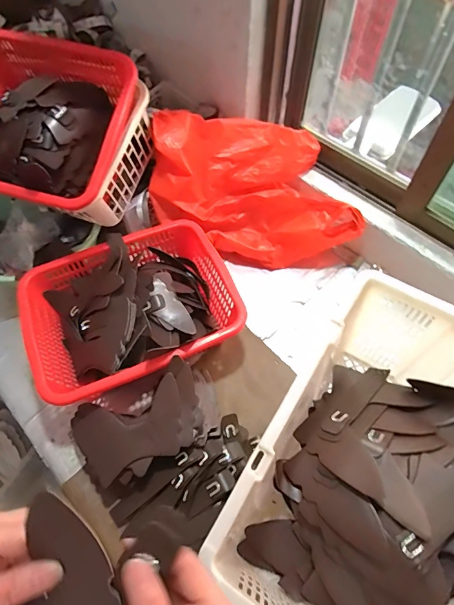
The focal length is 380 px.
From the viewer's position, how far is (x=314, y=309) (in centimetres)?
84.9

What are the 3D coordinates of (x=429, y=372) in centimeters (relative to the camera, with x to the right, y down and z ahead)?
(29.1, 10.0, 54.0)

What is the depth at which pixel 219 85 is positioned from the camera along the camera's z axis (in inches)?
39.86

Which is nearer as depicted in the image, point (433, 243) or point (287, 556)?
point (287, 556)

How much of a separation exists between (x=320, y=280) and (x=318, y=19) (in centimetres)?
53.3

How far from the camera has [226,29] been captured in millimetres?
866

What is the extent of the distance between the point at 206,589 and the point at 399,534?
0.265m

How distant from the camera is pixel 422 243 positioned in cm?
80.9

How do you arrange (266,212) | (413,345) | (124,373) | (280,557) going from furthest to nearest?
(266,212)
(124,373)
(413,345)
(280,557)

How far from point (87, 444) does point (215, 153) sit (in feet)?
2.103

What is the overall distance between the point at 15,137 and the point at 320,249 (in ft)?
2.165

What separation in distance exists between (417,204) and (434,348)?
1.311ft

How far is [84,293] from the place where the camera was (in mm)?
788

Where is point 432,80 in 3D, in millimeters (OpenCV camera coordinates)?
(393, -425, 720)

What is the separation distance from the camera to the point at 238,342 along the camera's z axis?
2.606ft

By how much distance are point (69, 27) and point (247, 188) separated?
71.3 cm

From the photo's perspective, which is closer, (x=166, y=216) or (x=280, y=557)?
(x=280, y=557)

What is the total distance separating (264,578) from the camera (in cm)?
45.9

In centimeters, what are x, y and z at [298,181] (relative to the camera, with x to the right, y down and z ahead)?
(17.9, -30.4, 94.7)

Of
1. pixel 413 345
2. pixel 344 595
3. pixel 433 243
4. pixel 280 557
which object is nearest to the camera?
pixel 344 595

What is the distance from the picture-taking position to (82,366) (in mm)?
721

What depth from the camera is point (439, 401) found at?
55.2 cm
